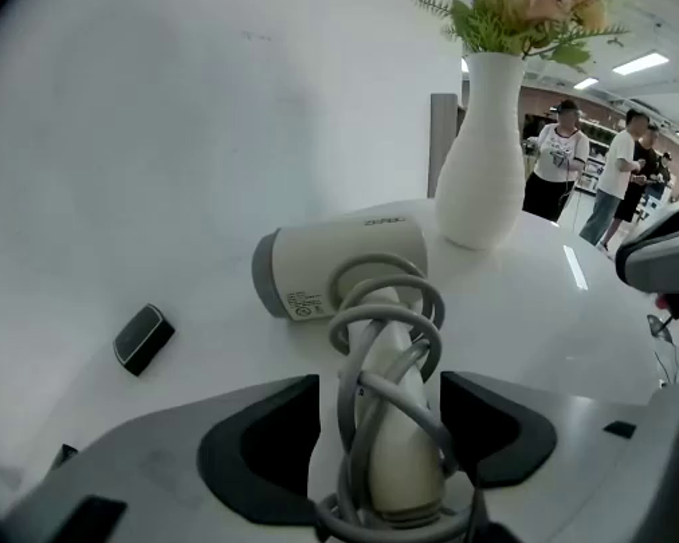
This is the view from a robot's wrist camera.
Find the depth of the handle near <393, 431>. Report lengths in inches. 2.8
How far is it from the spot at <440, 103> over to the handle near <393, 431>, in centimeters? 119.7
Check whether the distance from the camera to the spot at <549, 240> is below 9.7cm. No
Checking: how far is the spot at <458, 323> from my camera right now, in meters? 0.132
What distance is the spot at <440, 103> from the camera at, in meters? 0.740
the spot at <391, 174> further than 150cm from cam No
